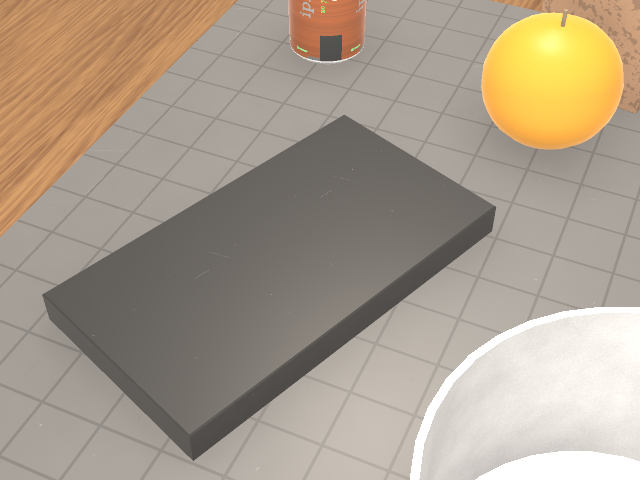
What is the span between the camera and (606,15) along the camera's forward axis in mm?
582

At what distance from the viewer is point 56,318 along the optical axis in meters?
0.474

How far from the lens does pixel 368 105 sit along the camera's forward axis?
2.027 feet

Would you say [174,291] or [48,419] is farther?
[174,291]

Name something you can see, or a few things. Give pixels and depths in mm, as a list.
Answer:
- box (265, 278): 478 mm

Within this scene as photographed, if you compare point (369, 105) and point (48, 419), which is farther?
point (369, 105)

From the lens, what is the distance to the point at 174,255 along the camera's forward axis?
1.608 ft

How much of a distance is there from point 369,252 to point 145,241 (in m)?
0.118

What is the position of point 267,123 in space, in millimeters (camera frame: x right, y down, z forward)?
(-34, -75, 604)

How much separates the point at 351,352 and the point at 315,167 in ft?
0.401

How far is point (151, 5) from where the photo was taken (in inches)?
88.09

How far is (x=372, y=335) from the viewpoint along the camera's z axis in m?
0.478

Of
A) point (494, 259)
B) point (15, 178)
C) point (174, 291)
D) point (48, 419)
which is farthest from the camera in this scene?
point (15, 178)

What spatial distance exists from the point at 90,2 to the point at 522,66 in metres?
1.892

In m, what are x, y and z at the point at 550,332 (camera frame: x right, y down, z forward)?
(0.089, 0.036, 0.364)

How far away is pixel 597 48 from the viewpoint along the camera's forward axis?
53.7 centimetres

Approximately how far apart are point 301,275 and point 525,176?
168 millimetres

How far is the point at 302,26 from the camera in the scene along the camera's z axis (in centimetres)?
63.3
